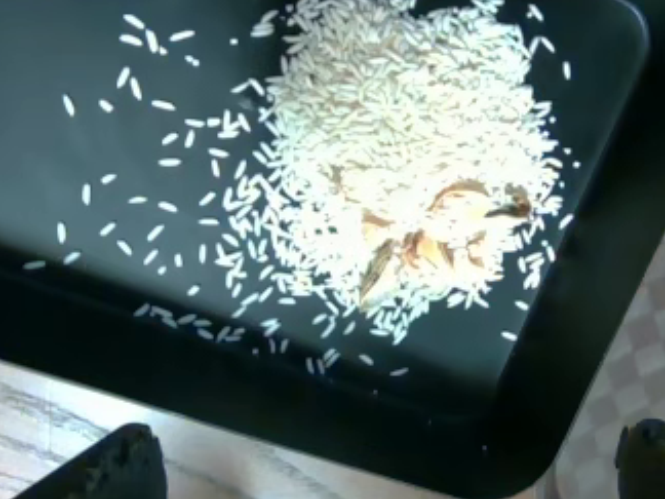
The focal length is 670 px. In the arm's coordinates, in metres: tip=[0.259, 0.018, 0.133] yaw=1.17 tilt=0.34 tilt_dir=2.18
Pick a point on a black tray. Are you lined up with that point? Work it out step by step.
Black tray: at (456, 428)
Going straight down, the gripper lands at: (307, 251)
Error right in the image ≈ 0.054 m
Error up in the image ≈ -0.069 m
Image right, in the arm's axes = (cos(yaw), sin(yaw)) = (cos(1.17), sin(1.17)) = (0.390, 0.921)
Image up, in the arm's axes = (-sin(yaw), cos(yaw)) = (-0.921, 0.390)
Move = error right * image right + error up * image up = 0.054 * (0.390, 0.921) + (-0.069) * (-0.921, 0.390) = (0.085, 0.023) m
Target = tip + move = (0.259, 0.018) + (0.085, 0.023) = (0.344, 0.041) m
Distance to move = sqrt(0.085^2 + 0.023^2) = 0.088 m
Lined up (within 0.02 m)? 0.088 >= 0.02, so no
